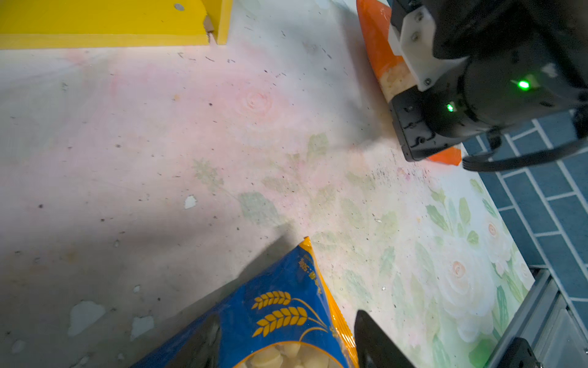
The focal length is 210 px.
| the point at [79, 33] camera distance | 183 mm |
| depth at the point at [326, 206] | 248 mm |
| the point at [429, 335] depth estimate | 256 mm |
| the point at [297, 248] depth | 185 mm |
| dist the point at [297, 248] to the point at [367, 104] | 272 mm |
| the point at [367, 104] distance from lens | 338 mm |
